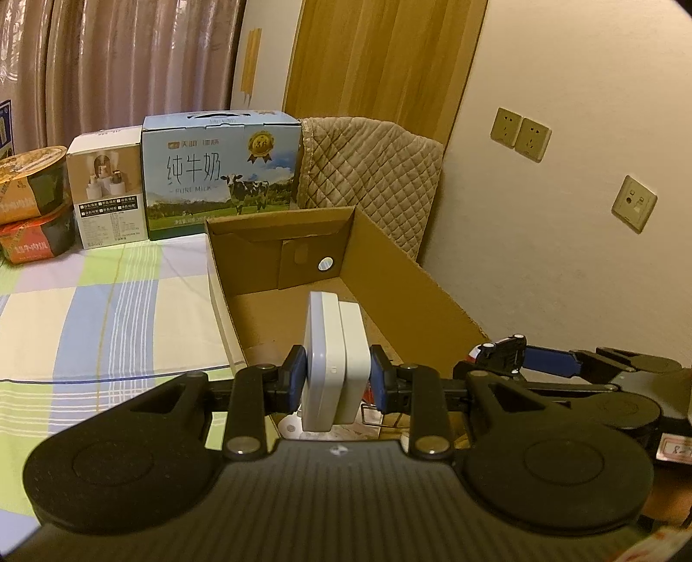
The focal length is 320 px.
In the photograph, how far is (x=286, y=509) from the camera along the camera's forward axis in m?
0.043

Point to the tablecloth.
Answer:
(108, 311)

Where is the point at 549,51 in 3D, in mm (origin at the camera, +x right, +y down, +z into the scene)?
(500, -527, 504)

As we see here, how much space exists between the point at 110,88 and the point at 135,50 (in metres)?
0.206

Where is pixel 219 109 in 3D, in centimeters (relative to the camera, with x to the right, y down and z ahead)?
(-52.5, -73.1, 123.3)

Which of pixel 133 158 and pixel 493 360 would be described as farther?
pixel 133 158

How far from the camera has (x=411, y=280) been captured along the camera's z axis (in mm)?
377

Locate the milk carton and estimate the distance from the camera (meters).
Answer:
(221, 177), 0.508 meters

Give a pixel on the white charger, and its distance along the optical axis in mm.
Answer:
[335, 363], 128 mm

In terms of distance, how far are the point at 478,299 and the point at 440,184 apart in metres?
0.362

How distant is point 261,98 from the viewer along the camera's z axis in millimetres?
772

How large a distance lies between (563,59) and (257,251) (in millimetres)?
779

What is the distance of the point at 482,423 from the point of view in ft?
0.238

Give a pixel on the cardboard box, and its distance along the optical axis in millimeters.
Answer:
(415, 294), 373 millimeters

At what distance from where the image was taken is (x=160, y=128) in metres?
0.406

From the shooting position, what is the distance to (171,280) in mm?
446

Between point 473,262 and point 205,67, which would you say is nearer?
point 473,262

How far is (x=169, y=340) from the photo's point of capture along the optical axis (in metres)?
0.366

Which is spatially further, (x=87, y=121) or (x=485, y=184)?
(x=87, y=121)

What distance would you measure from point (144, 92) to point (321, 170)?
3.319 feet

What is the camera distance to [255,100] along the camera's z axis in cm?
82.7
